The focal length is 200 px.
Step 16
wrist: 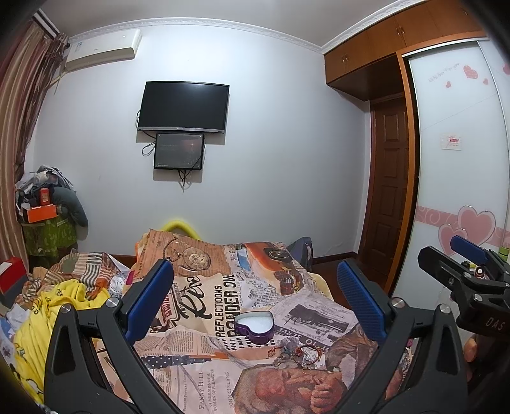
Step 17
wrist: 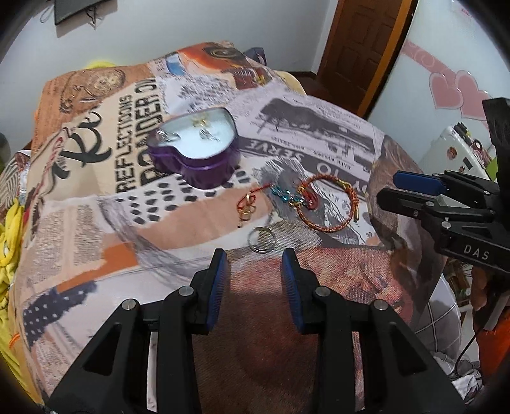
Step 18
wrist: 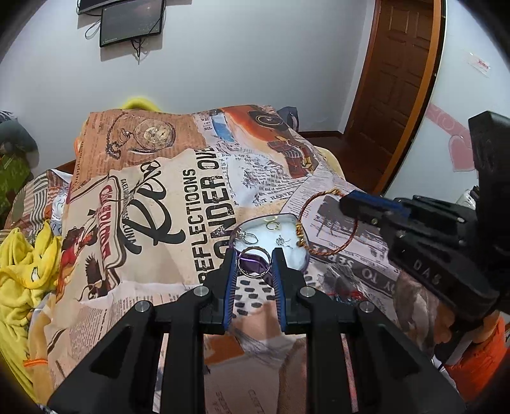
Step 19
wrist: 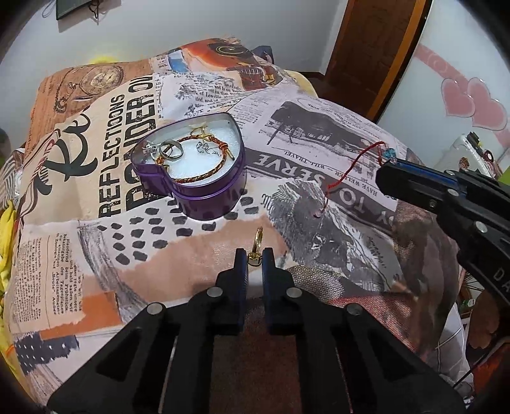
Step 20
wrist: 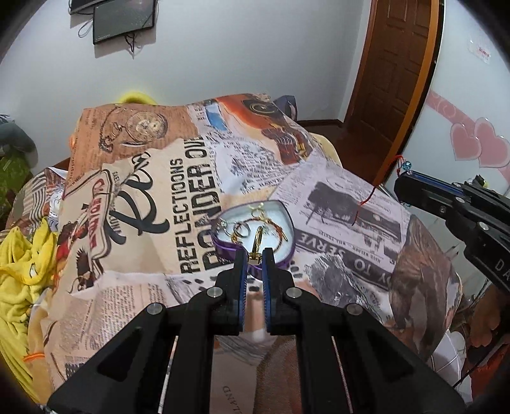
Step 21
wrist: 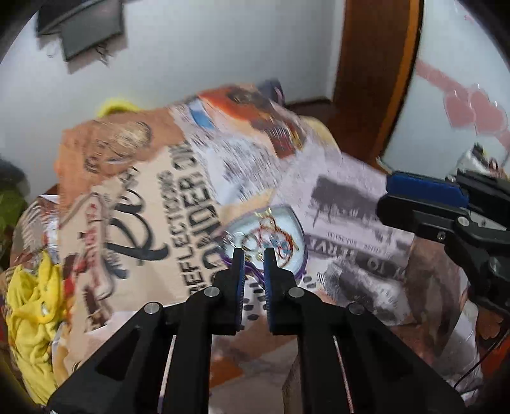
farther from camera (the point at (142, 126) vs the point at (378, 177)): The point at (142, 126).
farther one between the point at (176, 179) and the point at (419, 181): The point at (176, 179).
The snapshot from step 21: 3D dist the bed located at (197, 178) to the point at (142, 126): 1.1ft.
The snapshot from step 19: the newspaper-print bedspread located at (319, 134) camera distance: 0.7ft.
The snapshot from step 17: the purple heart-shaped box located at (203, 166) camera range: 0.5ft.
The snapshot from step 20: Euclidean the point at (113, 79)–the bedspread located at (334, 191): 4.6ft.
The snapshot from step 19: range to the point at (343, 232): 0.5ft.
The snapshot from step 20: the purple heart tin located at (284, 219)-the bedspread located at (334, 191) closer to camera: The purple heart tin.
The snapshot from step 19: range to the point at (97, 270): 0.3ft.
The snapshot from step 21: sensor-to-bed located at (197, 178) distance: 1.0ft.
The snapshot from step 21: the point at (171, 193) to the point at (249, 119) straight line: 1.3ft.
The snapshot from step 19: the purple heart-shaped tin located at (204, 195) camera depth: 0.4ft.
